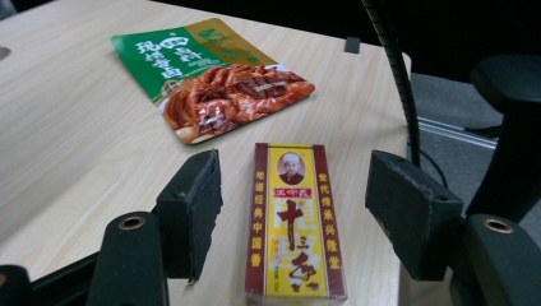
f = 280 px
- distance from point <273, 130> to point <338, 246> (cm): 13.8
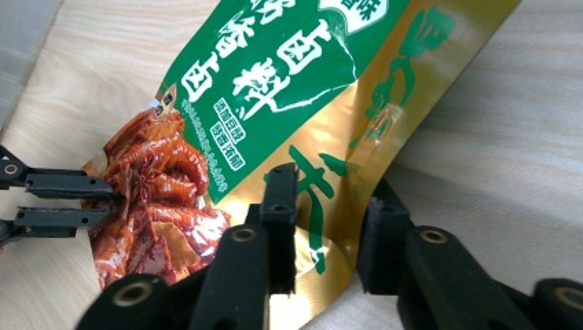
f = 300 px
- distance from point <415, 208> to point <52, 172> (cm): 18.2
